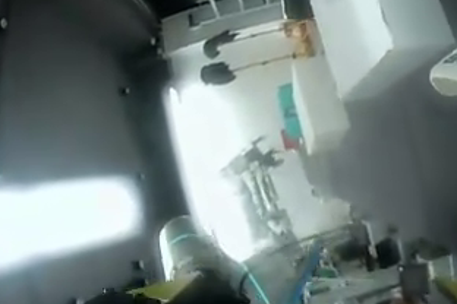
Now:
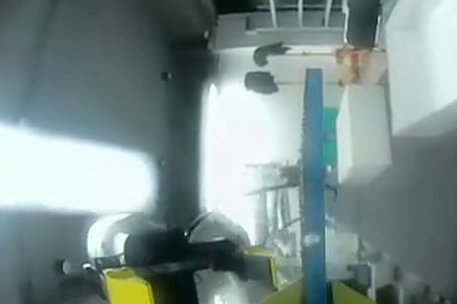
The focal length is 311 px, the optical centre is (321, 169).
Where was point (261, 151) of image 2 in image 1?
[233, 140]
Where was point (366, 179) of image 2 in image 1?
[333, 145]
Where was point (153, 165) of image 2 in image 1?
[133, 183]
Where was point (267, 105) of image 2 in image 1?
[228, 95]
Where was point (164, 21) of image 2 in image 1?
[109, 40]
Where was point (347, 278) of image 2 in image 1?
[347, 240]
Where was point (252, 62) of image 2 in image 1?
[204, 56]
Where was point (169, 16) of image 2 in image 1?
[112, 34]
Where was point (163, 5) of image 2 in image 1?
[104, 25]
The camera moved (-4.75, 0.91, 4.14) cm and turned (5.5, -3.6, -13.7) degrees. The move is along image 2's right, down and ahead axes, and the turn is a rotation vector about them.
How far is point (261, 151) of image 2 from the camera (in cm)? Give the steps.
In image 1: (233, 140)
Lens distortion: small
Corrected for the turn = (233, 140) rotated by (-5.5, 3.6, 13.7) degrees = (260, 153)
Shift in y = 153 - 151 = 2 px, too small to triangulate
Estimated depth ~ 461.0 cm
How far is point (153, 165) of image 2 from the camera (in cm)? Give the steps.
In image 1: (133, 183)
Lens distortion: too large to triangulate
Estimated depth ~ 401.9 cm
